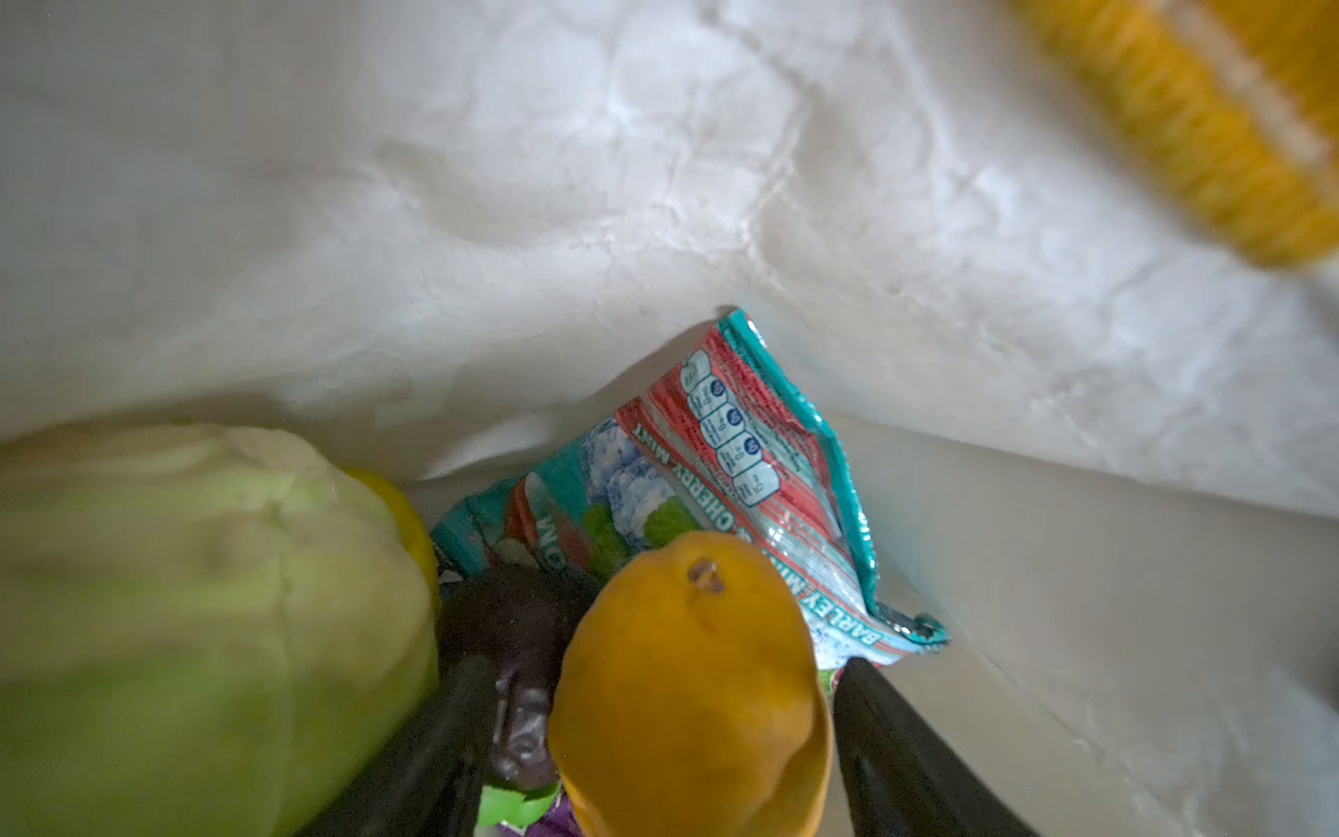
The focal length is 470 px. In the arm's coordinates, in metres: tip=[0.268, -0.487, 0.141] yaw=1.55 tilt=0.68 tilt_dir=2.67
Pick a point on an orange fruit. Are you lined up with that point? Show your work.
Orange fruit: pixel (690, 725)
Going straight down, the gripper lands at: (659, 690)
Gap right in the picture ~ 0.001 m
Gap up in the picture ~ -0.002 m
Picture right, in the arm's axes = (cos(yaw), sin(yaw)) = (cos(1.55), sin(1.55)) = (0.021, 1.000)
Picture up, in the arm's axes = (-sin(yaw), cos(yaw)) = (-1.000, 0.021)
Move = gap right * picture right + gap up * picture up = 0.001 * (0.021, 1.000) + (-0.002) * (-1.000, 0.021) = (0.002, 0.001) m
Target = tip + move = (0.268, -0.487) + (0.002, 0.001) = (0.270, -0.486) m
Distance to move = sqrt(0.002**2 + 0.001**2) = 0.002 m
Lined up (within 0.02 m)? 0.002 < 0.02, so yes
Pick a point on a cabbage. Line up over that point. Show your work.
Cabbage: pixel (220, 649)
Going straight down, the gripper lands at: (659, 690)
Gap right in the picture ~ -0.068 m
Gap up in the picture ~ 0.018 m
Picture right, in the arm's axes = (cos(yaw), sin(yaw)) = (cos(1.55), sin(1.55)) = (0.021, 1.000)
Picture up, in the arm's axes = (-sin(yaw), cos(yaw)) = (-1.000, 0.021)
Move = gap right * picture right + gap up * picture up = -0.068 * (0.021, 1.000) + 0.018 * (-1.000, 0.021) = (-0.019, -0.068) m
Target = tip + move = (0.268, -0.487) + (-0.019, -0.068) = (0.249, -0.555) m
Distance to move = sqrt((-0.019)**2 + (-0.068)**2) = 0.071 m
Lined up to begin with (within 0.02 m)? 0.071 >= 0.02, so no
